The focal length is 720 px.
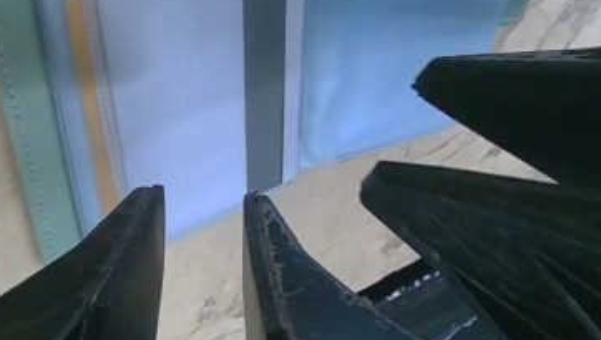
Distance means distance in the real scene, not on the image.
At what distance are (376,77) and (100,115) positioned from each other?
0.295 ft

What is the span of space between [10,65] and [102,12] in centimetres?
2.3

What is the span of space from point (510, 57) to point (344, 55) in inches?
1.96

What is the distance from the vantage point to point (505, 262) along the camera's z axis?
16.0 cm

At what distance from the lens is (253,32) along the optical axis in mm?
179

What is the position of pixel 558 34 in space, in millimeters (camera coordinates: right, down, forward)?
(101, -54, 284)

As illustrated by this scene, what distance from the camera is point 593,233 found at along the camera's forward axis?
141 mm

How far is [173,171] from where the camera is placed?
19.9cm

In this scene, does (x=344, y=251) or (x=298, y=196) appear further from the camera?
(x=344, y=251)

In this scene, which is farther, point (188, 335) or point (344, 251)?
point (344, 251)

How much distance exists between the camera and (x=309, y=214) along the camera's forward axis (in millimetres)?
269

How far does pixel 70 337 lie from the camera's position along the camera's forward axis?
0.074m

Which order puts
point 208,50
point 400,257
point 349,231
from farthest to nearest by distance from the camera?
1. point 400,257
2. point 349,231
3. point 208,50

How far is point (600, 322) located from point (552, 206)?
0.028m

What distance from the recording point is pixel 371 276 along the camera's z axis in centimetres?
33.1

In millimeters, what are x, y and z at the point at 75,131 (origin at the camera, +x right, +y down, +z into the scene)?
(-56, -9, 172)

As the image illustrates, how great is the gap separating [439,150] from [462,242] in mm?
133

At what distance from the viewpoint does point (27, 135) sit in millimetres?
168

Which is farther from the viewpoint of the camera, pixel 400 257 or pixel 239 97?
pixel 400 257

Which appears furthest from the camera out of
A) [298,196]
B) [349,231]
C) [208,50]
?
[349,231]

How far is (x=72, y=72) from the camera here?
157mm

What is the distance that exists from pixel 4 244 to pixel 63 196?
22 millimetres

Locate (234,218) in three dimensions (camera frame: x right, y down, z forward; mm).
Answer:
(-23, 16, 244)
